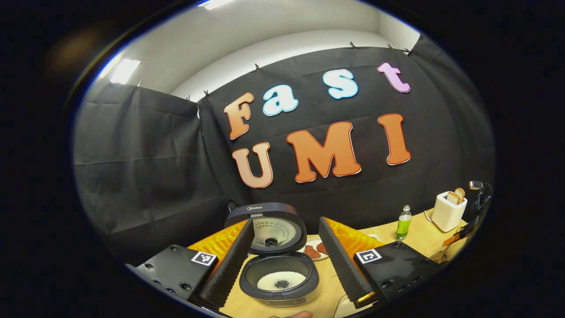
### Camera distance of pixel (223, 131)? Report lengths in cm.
The depth is 101.7 centimeters.

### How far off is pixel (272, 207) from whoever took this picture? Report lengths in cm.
The camera is 32.6 centimeters from pixel (272, 207).

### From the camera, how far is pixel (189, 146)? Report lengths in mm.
913 millimeters from the camera.

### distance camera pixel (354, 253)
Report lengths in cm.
It's about 7.2 centimeters away.

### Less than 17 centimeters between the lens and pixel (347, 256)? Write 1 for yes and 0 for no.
1

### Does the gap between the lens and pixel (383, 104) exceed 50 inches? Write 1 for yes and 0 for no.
0

